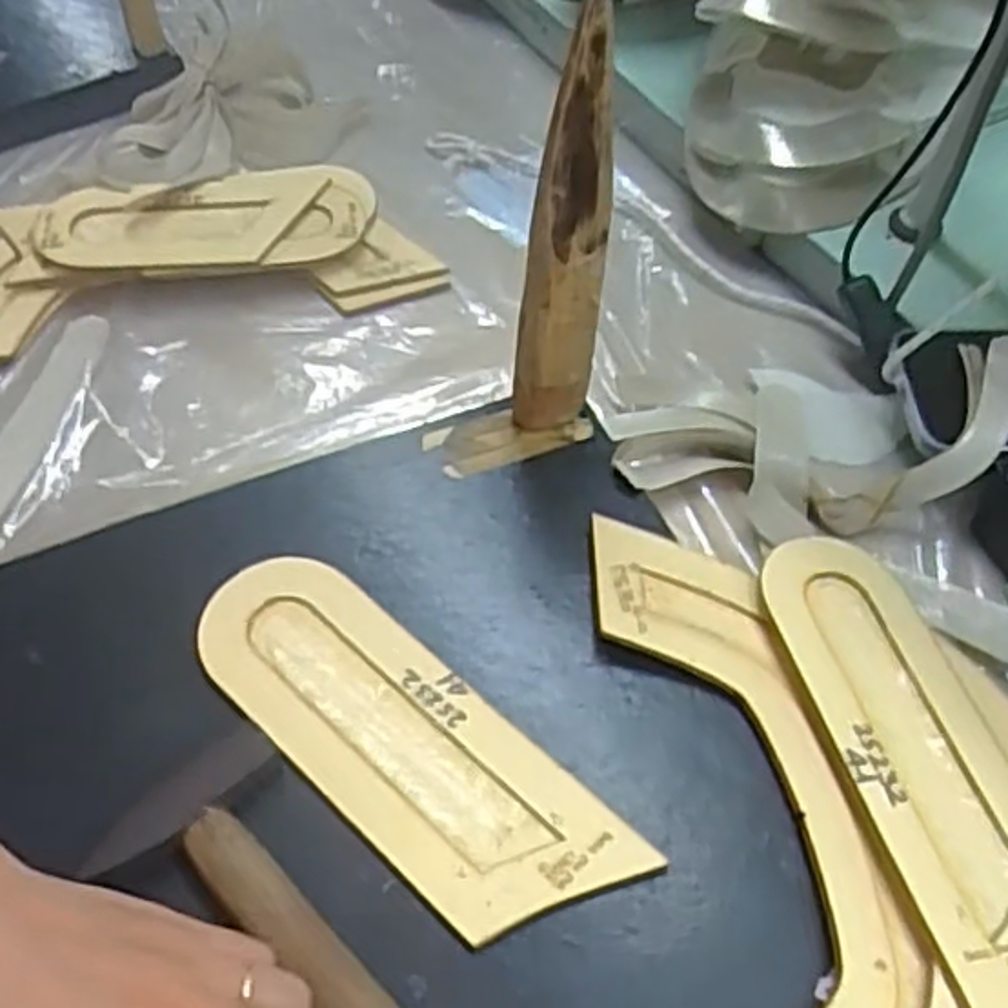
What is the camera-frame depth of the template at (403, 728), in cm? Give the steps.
Opposite edges: (220, 588), (575, 900)
True size across the view ≈ 18.4 cm
Size in pixels = √((575 - 220)² + (900 - 588)²) = 473 px
Focal length ≈ 1030 px
Distance = focal length × true size / size in pixels = 1030 × 18.4 / 473 = 40.1 cm
